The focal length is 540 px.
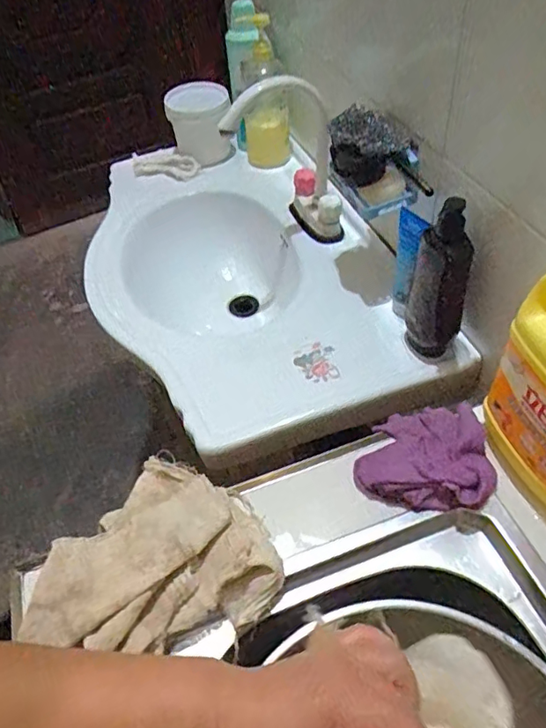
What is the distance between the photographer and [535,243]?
2.228ft

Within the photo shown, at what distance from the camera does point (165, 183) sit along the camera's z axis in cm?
107.0

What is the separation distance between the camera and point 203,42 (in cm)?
111.1

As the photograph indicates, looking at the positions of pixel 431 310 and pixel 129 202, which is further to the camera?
pixel 129 202

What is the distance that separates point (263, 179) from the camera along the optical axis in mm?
1079

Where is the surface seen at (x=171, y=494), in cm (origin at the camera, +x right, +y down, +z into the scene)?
(-10.4, 13.4, 55.6)

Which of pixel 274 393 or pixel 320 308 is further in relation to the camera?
pixel 320 308

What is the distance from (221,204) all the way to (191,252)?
10.4 centimetres

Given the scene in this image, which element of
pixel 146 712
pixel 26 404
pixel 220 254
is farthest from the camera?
pixel 26 404

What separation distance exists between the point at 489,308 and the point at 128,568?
1.773ft

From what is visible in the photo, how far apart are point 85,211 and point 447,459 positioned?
2.26 m

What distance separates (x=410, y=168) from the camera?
2.282ft

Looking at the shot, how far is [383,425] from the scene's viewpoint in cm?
64.1

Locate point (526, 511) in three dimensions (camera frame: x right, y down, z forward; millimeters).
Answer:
(263, 153, 563)

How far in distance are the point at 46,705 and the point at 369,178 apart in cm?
64.3

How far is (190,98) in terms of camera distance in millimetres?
1035

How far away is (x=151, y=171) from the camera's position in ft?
3.66

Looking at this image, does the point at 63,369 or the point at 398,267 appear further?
the point at 63,369

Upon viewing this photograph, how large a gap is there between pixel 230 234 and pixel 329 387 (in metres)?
0.42

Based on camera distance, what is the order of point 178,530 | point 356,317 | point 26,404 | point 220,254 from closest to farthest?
point 178,530, point 356,317, point 220,254, point 26,404

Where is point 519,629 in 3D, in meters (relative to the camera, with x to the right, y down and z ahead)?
(0.229, 0.248, 0.505)

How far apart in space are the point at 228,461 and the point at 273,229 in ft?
1.56

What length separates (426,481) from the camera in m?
0.55
